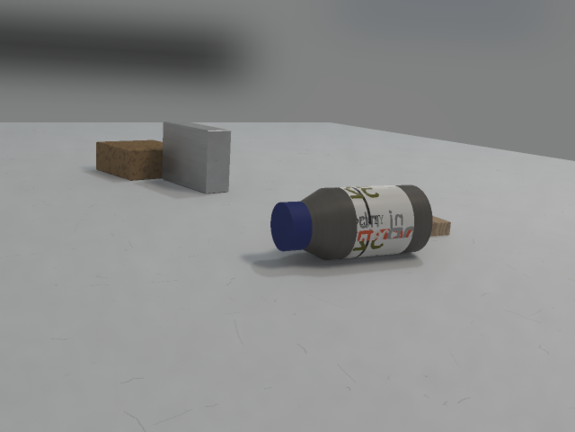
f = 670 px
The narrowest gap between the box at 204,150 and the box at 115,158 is 0.6 cm.
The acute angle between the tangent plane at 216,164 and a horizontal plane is 90 degrees.
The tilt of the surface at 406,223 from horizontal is 83 degrees.
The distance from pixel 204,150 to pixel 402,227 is 24.4 cm.
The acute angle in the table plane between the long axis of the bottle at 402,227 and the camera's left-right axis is 28 degrees.
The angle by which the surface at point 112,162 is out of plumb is 0 degrees.
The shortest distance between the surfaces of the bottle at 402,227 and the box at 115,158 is 27.1 cm.
